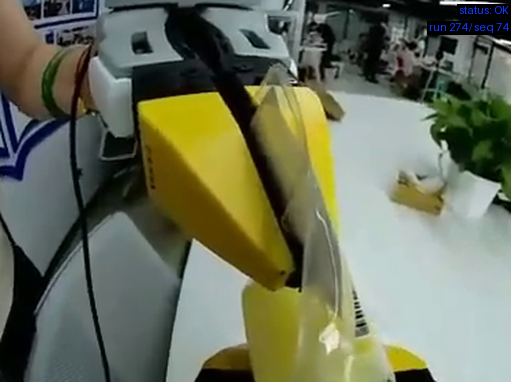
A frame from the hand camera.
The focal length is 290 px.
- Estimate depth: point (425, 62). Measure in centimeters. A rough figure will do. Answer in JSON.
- {"answer_cm": 456}
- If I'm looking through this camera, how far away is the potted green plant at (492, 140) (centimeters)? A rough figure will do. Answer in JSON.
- {"answer_cm": 45}
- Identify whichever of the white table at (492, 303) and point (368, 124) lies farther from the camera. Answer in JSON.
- {"answer": "point (368, 124)"}
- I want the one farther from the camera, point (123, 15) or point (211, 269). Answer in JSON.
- {"answer": "point (211, 269)"}
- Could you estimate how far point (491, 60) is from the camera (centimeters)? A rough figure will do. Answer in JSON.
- {"answer_cm": 390}
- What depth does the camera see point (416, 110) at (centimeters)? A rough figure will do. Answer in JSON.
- {"answer_cm": 144}
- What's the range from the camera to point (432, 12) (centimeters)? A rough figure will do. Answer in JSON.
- {"answer_cm": 421}
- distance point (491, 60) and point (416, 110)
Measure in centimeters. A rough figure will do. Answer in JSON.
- {"answer_cm": 495}
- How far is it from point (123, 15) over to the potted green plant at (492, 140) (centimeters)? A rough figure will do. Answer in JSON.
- {"answer_cm": 66}
